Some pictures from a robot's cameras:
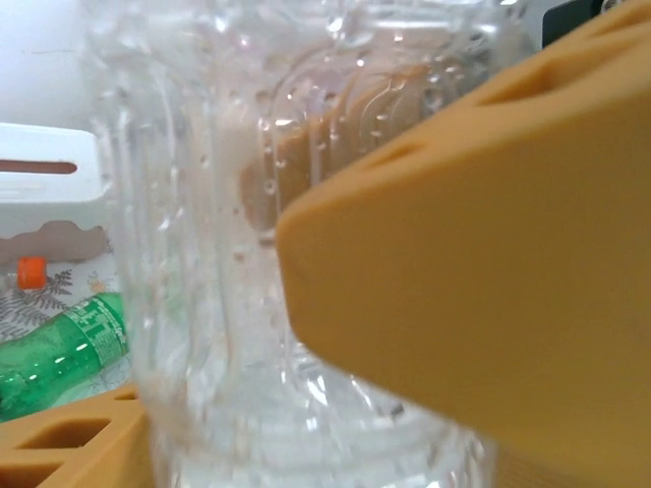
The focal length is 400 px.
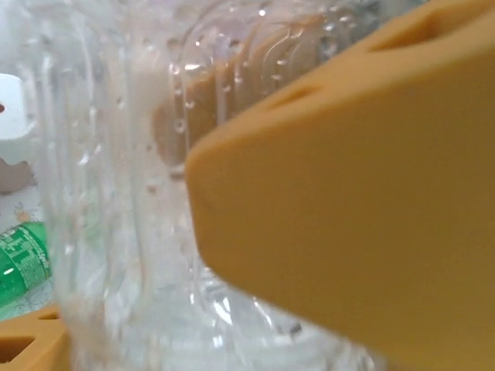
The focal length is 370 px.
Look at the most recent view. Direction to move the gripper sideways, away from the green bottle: right.
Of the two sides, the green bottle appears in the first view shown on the left.
